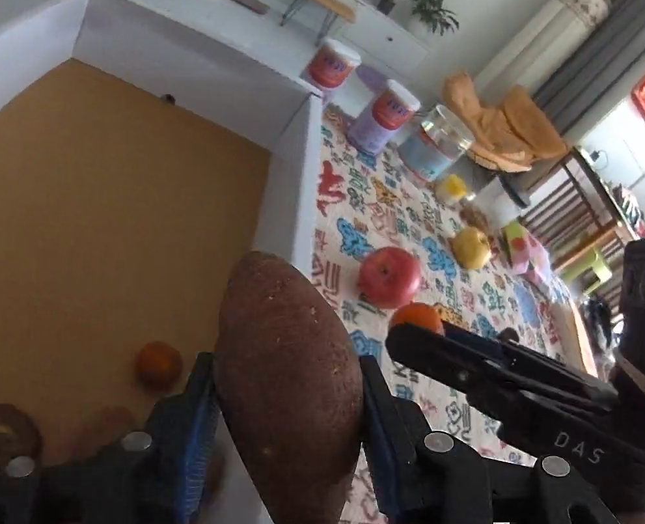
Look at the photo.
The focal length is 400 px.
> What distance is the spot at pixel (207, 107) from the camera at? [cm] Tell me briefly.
Around 43 centimeters.
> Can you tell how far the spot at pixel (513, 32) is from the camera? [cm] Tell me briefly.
243 centimeters from the camera.
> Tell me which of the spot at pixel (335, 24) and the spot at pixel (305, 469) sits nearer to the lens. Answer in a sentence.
The spot at pixel (305, 469) is nearer.
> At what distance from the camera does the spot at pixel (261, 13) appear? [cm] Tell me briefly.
221 centimeters.
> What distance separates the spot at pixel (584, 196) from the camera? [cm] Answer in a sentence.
It's roughly 201 centimeters from the lens.
